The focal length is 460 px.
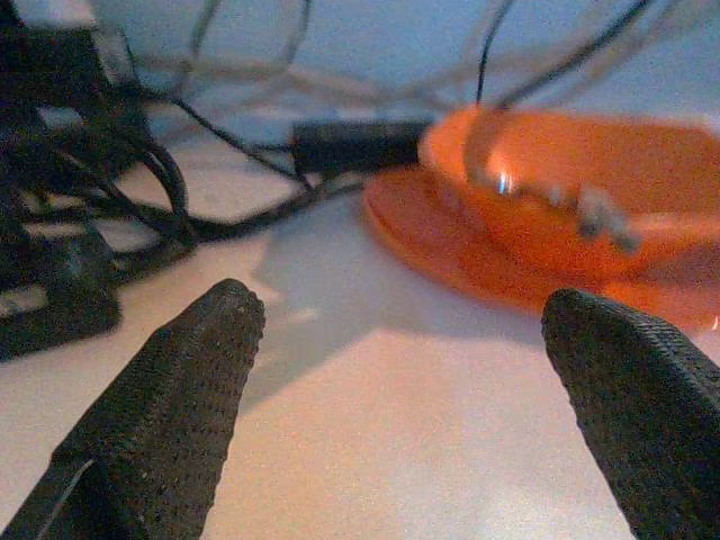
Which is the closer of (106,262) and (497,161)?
(106,262)

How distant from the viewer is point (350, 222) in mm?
306

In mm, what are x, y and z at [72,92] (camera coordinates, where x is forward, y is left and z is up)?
(319, 204, 125)

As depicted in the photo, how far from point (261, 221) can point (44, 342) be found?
0.442ft

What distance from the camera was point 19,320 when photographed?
19.2cm

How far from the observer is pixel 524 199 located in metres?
0.201

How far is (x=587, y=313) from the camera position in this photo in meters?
0.084

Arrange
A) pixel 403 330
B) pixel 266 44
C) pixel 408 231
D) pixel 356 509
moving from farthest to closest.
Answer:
pixel 266 44
pixel 408 231
pixel 403 330
pixel 356 509

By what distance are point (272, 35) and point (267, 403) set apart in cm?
32.4

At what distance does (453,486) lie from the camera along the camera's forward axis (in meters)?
0.150

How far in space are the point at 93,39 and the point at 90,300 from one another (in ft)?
0.769

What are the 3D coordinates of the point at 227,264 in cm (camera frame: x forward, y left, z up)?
(26.2, 7.7, 0.3)

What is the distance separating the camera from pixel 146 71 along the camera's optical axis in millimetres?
398

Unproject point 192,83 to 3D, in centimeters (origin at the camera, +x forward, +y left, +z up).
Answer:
(40.2, 14.9, 16.5)

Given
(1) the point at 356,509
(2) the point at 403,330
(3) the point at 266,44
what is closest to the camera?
(1) the point at 356,509

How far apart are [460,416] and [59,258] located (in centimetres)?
19.2

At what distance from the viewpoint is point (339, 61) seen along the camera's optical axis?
38.8 cm

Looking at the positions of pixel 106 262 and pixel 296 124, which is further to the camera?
pixel 296 124

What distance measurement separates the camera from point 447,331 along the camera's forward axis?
8.51 inches

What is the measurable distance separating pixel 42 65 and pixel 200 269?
19.5 cm

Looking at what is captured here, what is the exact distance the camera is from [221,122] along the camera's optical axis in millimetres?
410

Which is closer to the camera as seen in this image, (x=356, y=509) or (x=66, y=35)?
(x=356, y=509)
